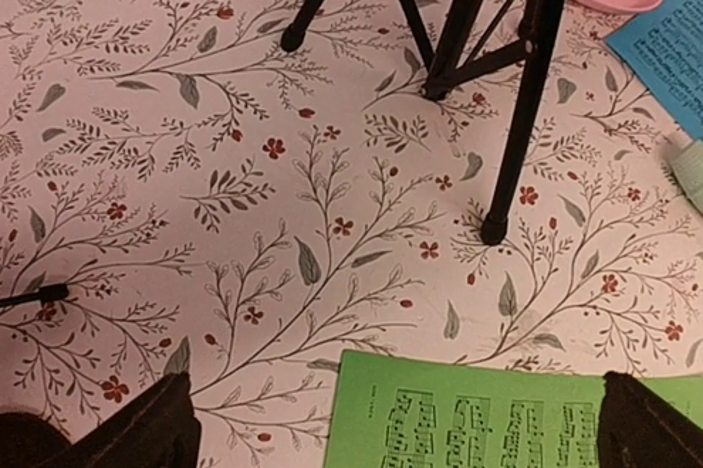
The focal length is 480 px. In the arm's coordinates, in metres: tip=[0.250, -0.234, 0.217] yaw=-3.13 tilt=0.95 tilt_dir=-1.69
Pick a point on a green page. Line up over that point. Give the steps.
Green page: at (426, 436)
Where the gripper would land: (336, 402)
Gap right in the picture: about 0.058 m
Gap up in the picture: about -0.023 m
Picture right, in the arm's axes = (cos(yaw), sin(yaw)) = (cos(-3.13), sin(-3.13)) = (-1.000, -0.012)
Picture up, in the arm's axes = (-sin(yaw), cos(yaw)) = (0.012, -1.000)
Move = gap right * picture right + gap up * picture up = 0.058 * (-1.000, -0.012) + (-0.023) * (0.012, -1.000) = (-0.058, 0.022) m
New position = tip + move = (0.250, -0.234) + (-0.058, 0.022) = (0.192, -0.212) m
Distance to move = sqrt((-0.058)^2 + 0.022^2) = 0.062 m
Lined up to begin with (within 0.02 m)? 0.062 >= 0.02, so no
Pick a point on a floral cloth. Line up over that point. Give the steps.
Floral cloth: at (253, 212)
Where the gripper would land: (336, 402)
Gap right in the picture: about -0.064 m
Gap up in the picture: about 0.126 m
Picture right, in the arm's axes = (cos(yaw), sin(yaw)) = (cos(-3.13), sin(-3.13)) = (-1.000, -0.012)
Picture up, in the arm's axes = (-sin(yaw), cos(yaw)) = (0.012, -1.000)
Move = gap right * picture right + gap up * picture up = -0.064 * (-1.000, -0.012) + 0.126 * (0.012, -1.000) = (0.066, -0.125) m
New position = tip + move = (0.250, -0.234) + (0.066, -0.125) = (0.316, -0.359) m
Distance to move = sqrt(0.066^2 + (-0.125)^2) = 0.141 m
Lined up to begin with (within 0.02 m)? 0.141 >= 0.02, so no
